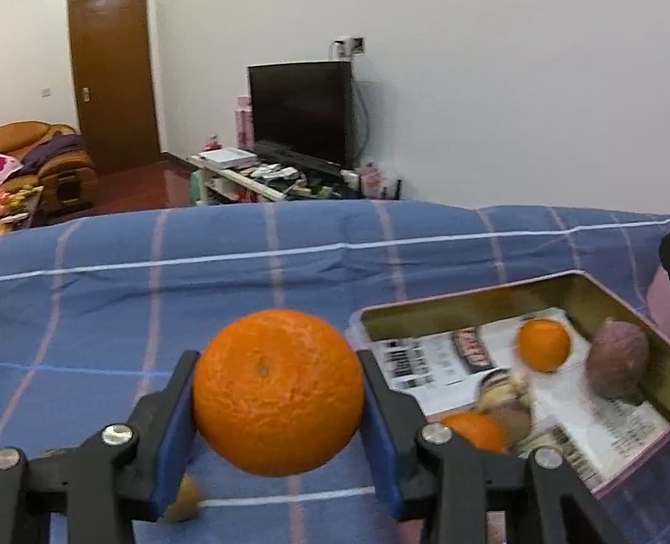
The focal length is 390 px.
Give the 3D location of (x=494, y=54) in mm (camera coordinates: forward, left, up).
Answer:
(1024, -534, 677)

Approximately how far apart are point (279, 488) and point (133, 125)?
4.394m

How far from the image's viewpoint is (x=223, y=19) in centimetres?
221.9

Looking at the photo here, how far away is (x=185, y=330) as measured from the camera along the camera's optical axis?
25.4 cm

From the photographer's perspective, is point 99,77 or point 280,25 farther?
point 99,77

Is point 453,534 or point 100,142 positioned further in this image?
point 100,142

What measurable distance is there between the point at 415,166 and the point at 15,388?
1450 mm

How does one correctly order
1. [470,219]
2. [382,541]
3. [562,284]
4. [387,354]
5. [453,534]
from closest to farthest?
[453,534] < [382,541] < [387,354] < [562,284] < [470,219]

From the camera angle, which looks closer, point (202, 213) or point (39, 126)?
point (202, 213)

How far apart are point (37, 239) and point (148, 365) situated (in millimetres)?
172

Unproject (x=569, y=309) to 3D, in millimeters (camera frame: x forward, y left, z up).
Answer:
(280, -196, -31)

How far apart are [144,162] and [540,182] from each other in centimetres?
404.8

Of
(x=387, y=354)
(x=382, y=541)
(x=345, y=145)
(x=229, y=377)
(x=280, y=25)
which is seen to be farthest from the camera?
(x=280, y=25)

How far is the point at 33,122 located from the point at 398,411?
4.091m

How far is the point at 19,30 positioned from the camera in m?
2.306

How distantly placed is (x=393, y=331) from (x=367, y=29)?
1.539m

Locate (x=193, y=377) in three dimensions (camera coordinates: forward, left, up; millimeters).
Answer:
(97, 38, -29)

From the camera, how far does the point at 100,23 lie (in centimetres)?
286.8

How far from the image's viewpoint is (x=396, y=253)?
0.294 metres

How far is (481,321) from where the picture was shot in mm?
262

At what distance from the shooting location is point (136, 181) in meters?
3.395

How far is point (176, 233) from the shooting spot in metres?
0.285

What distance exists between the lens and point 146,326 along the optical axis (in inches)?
9.93
